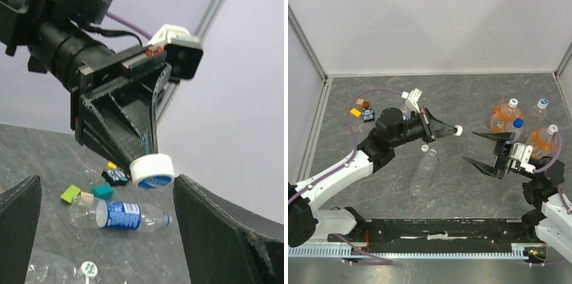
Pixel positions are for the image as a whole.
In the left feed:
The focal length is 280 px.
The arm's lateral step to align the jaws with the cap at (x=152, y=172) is 3.0 centimetres to the right.
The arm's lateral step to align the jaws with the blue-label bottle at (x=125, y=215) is 3.2 centimetres to the right.
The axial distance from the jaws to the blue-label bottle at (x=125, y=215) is 16.5 centimetres.
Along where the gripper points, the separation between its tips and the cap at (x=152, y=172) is 2.3 centimetres.
